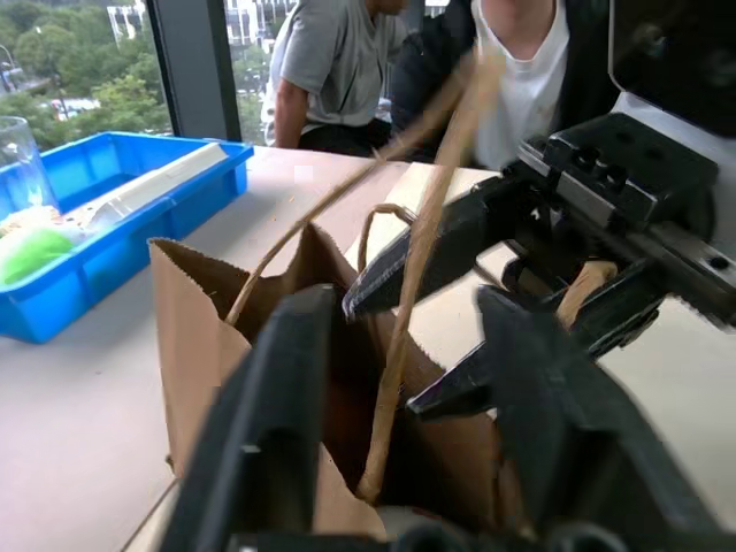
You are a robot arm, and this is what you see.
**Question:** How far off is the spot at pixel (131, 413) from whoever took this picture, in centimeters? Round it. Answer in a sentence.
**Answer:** Measured from the camera, the spot at pixel (131, 413) is 29 cm away.

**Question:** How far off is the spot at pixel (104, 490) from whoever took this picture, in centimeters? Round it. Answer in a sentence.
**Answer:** Measured from the camera, the spot at pixel (104, 490) is 24 cm away.

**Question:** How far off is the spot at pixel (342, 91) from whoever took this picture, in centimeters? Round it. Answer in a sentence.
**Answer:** Measured from the camera, the spot at pixel (342, 91) is 128 cm away.

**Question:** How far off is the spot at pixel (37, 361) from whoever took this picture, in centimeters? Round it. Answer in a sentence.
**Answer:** Measured from the camera, the spot at pixel (37, 361) is 32 cm away.

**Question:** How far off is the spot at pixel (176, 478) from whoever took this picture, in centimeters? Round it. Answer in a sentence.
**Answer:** Measured from the camera, the spot at pixel (176, 478) is 25 cm away.

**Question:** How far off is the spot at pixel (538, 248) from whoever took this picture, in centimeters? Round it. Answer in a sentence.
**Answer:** Measured from the camera, the spot at pixel (538, 248) is 16 cm away.

